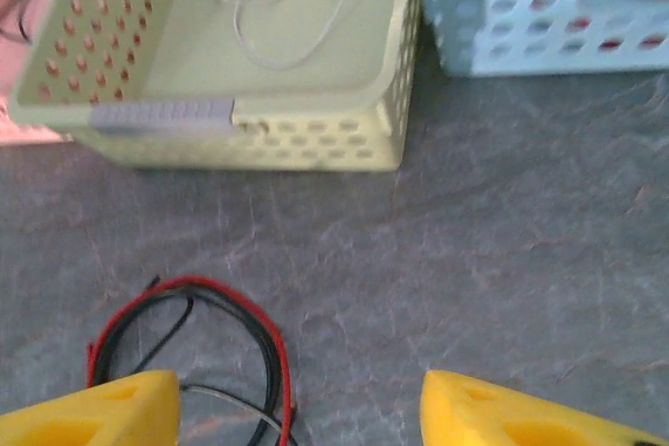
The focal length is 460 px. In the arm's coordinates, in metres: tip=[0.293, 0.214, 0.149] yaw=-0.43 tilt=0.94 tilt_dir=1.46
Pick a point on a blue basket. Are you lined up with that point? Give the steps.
Blue basket: at (511, 9)
Spot straight below the gripper: (414, 407)
Error right in the image ≈ 0.066 m
Error up in the image ≈ 0.151 m
Image right, in the arm's axes = (cos(yaw), sin(yaw)) = (cos(-0.43), sin(-0.43)) = (0.909, -0.417)
Image up, in the arm's axes = (-sin(yaw), cos(yaw)) = (0.417, 0.909)
Move = error right × image right + error up × image up = 0.066 × (0.909, -0.417) + 0.151 × (0.417, 0.909) = (0.123, 0.110) m
New position = tip + move = (0.293, 0.214) + (0.123, 0.110) = (0.416, 0.324) m
Distance to move = √(0.123² + 0.110²) = 0.165 m
Lined up (within 0.02 m)? 0.165 ≥ 0.02, so no
